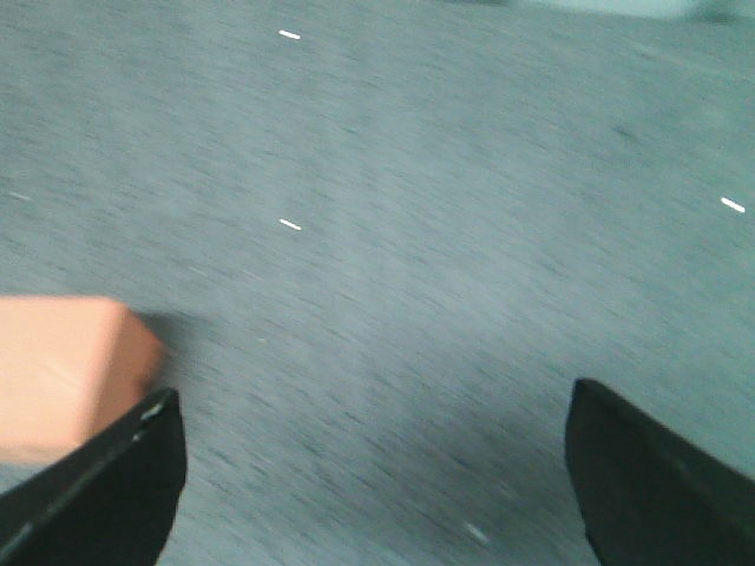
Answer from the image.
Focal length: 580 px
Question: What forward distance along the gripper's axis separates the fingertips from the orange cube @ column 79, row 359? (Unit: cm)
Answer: 10.7 centimeters.

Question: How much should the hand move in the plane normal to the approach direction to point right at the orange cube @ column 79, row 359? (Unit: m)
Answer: 0.121 meters left, then 0.044 meters down.

